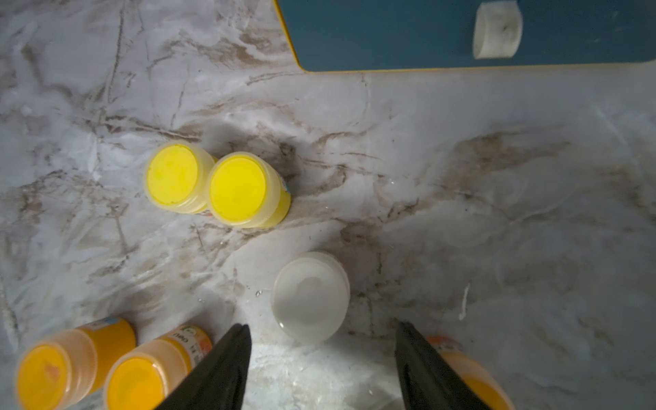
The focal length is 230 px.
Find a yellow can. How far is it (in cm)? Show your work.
Location: (249, 198)
Edges: (242, 227), (256, 156)
Apparent span = √((256 - 242)² + (227 - 156)²) = 72 px
Physical span ≈ 3.2 cm
Depth = focal length · physical span / apparent span = 230 · 3.2 / 72 = 10.2 cm
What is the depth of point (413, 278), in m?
0.12
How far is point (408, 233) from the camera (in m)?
0.13
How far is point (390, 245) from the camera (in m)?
0.13
